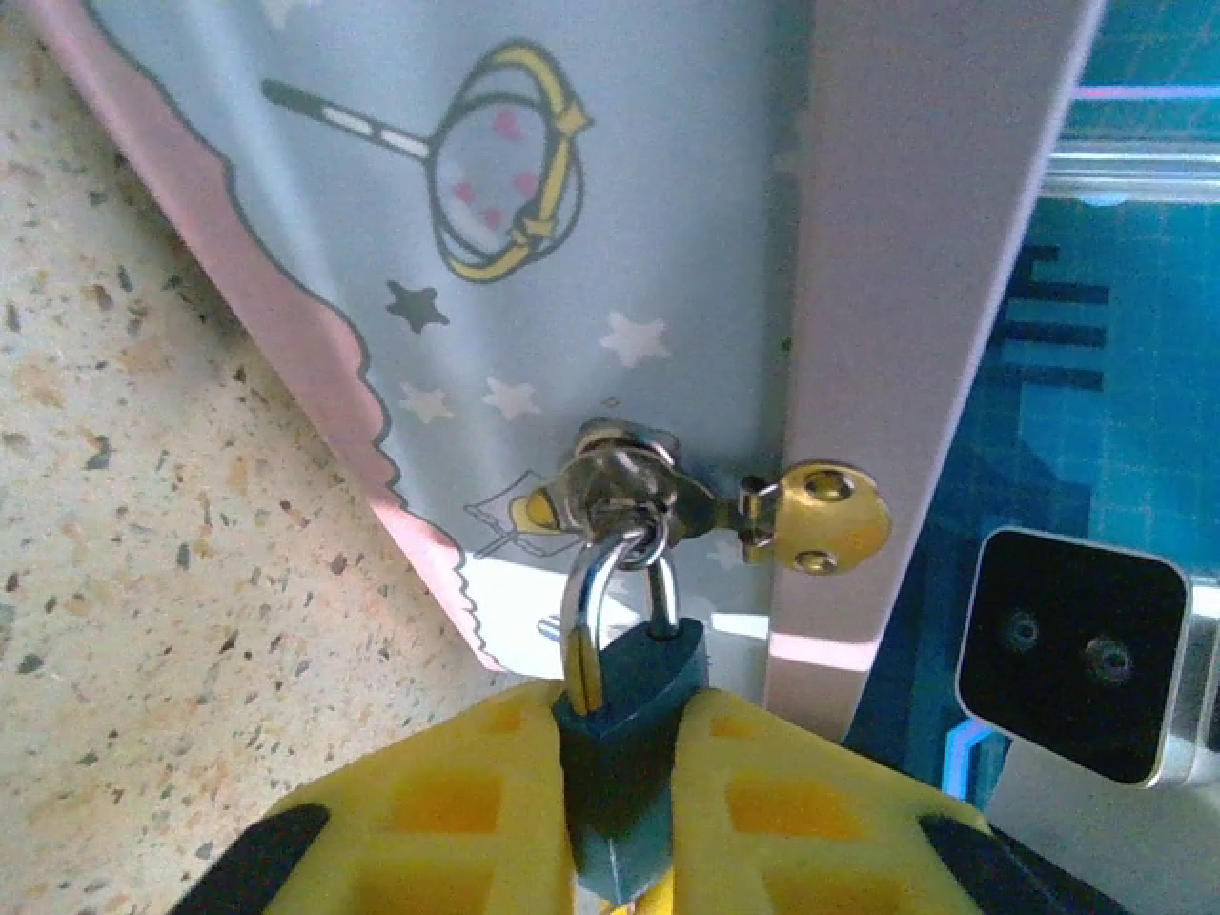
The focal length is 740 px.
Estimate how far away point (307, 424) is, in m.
0.11
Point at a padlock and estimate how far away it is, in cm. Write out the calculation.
Pixel: (620, 706)
Endpoints: (553, 708), (679, 720)
Size in the image = sqrt((679 - 553)^2 + (720 - 708)^2) = 127 px
True size: about 1.4 cm
Depth = focal length * true size / size in the image = 740 * 1.4 / 127 = 8.2 cm
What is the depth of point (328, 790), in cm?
6.6
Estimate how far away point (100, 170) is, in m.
0.07
